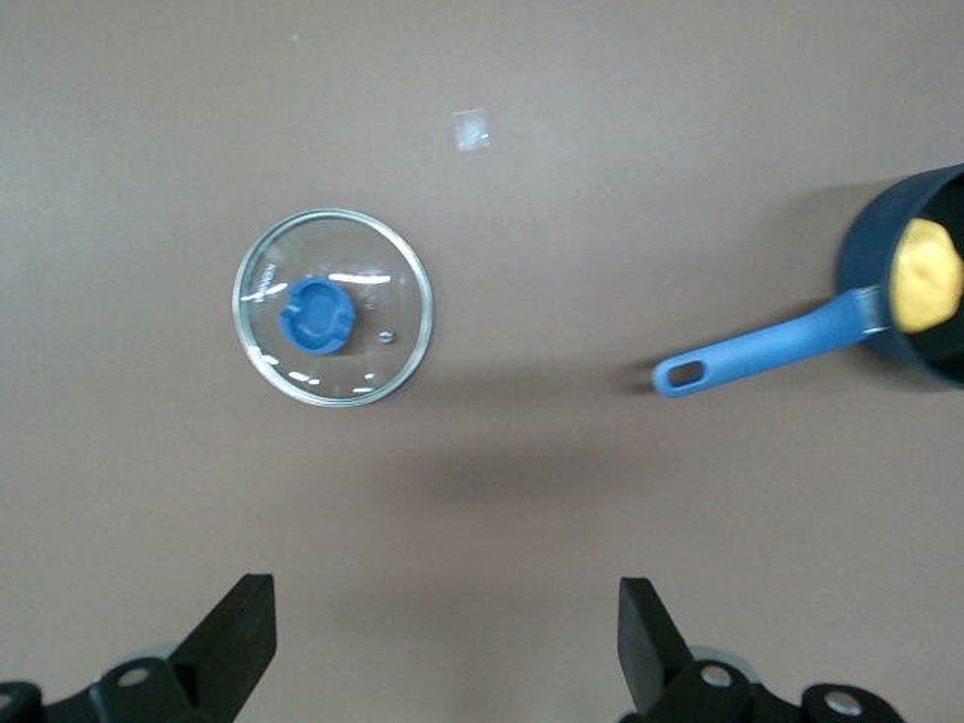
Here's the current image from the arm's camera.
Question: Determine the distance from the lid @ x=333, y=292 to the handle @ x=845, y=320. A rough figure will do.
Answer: About 38 centimeters.

